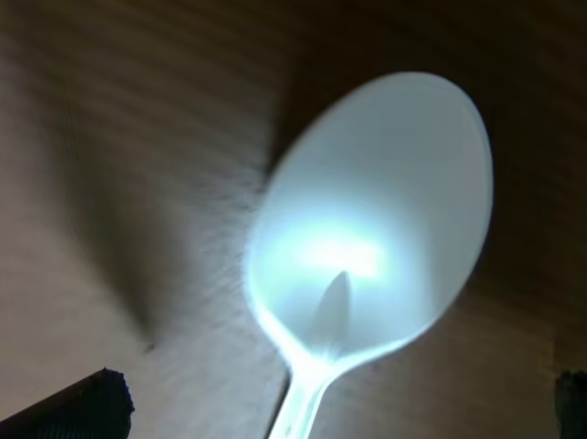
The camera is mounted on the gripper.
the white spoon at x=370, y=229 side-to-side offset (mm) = 7 to the right
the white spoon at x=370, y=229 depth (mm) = 81
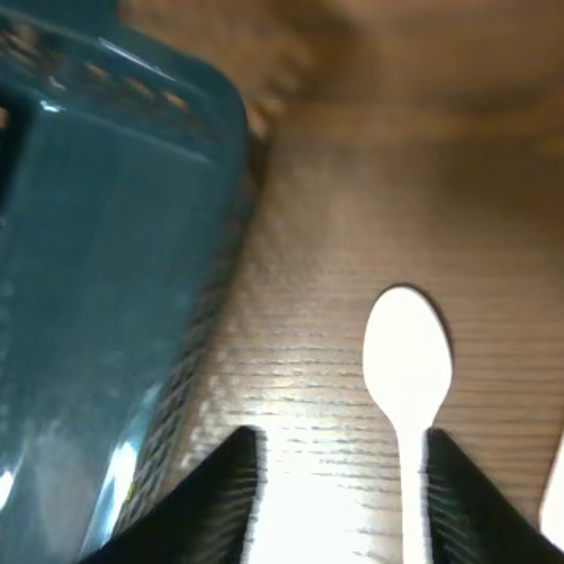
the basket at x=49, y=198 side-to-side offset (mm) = 122 to the left
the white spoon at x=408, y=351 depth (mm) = 202
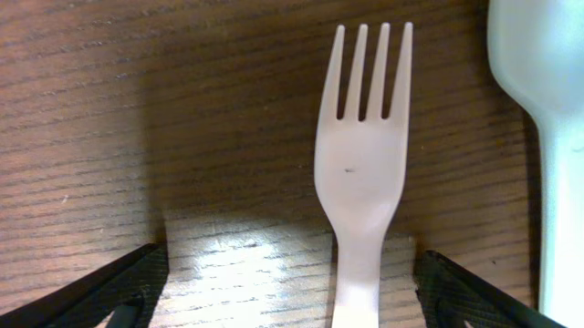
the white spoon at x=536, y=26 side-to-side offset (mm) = 63 to the right
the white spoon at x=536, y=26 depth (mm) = 75
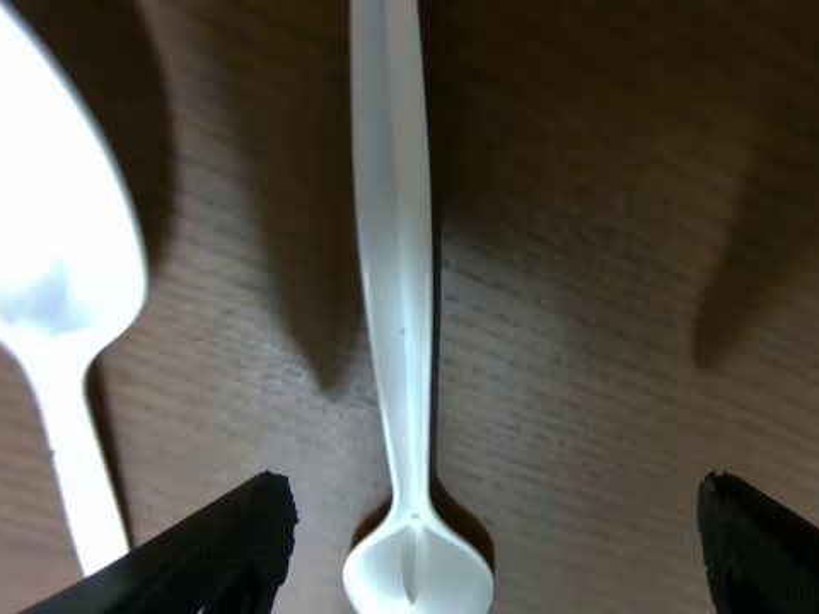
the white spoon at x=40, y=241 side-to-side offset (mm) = 71 to the left
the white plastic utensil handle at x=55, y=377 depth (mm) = 106
